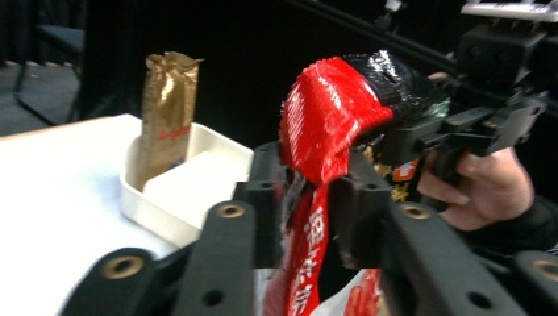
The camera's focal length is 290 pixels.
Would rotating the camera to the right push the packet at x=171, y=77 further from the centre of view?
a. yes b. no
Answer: a
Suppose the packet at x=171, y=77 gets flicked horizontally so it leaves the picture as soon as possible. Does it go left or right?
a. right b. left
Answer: b
